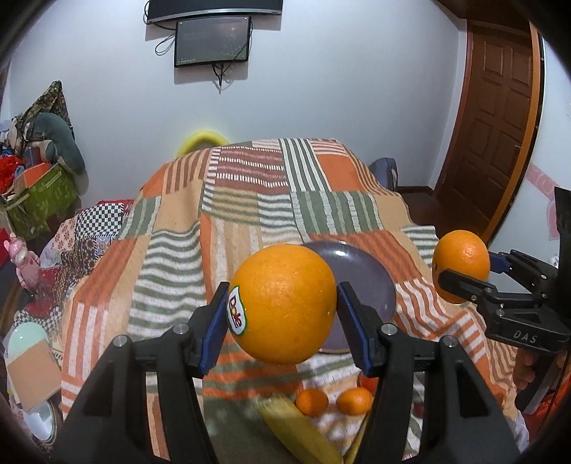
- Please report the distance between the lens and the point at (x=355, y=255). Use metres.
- 0.354 m
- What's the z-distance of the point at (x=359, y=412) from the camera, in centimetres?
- 15.6 cm
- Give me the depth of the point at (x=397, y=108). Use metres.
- 1.339 m
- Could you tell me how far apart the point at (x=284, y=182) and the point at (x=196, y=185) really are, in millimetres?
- 214 mm
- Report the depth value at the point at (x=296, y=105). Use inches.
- 46.7 in
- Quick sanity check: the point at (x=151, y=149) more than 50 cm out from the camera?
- Yep
